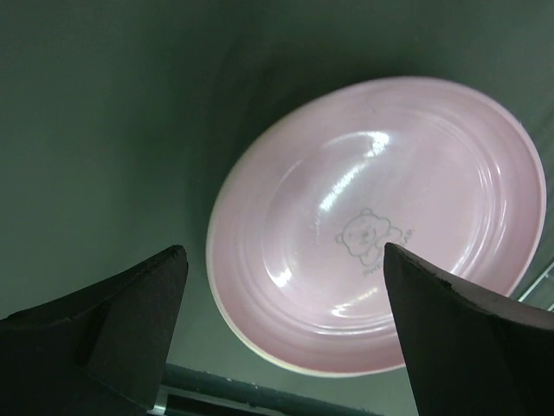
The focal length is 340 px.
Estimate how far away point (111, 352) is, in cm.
8.6
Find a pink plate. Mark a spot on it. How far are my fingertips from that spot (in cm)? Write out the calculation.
Where the fingertips would meet: pixel (283, 252), depth ≈ 14.9 cm
Pink plate: pixel (418, 164), depth ≈ 20.5 cm
Forward = object depth - fingertip depth = 20.5 - 14.9 = 5.6 cm
Right of the fingertips ≈ 8.3 cm
Down from the fingertips ≈ -4.6 cm
Distance = sqrt(forward^2 + right^2 + down^2) = sqrt(5.6^2 + 8.3^2 + (-4.6)^2) = 11.0 cm
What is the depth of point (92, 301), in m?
0.09
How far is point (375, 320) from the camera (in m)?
0.24
